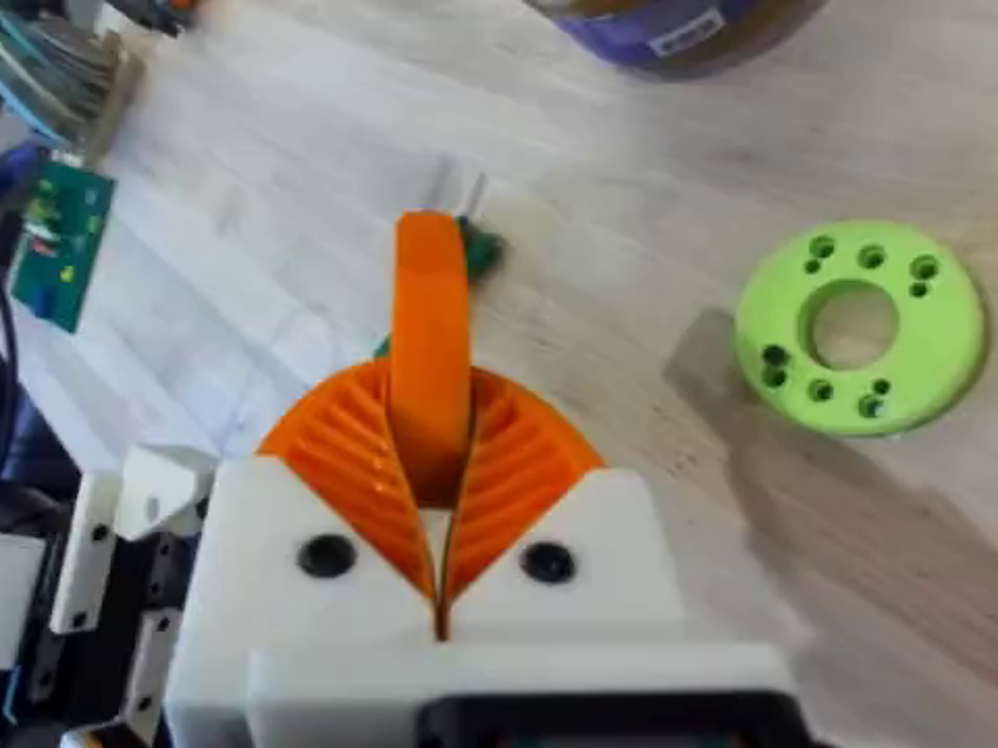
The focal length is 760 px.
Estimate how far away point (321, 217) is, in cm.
55.1
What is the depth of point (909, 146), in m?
0.321
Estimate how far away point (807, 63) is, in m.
0.353
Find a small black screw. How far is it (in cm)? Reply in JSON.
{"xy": [545, 559], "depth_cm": 13.8}
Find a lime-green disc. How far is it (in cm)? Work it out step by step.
Position in the image: (882, 397)
Endpoints: (860, 221), (860, 435)
Span in pixels = 435 - 221 = 214 px
Physical span: about 8.7 cm
Distance from the camera = focal length * physical span / span in pixels = 760 * 8.7 / 214 = 30.9 cm
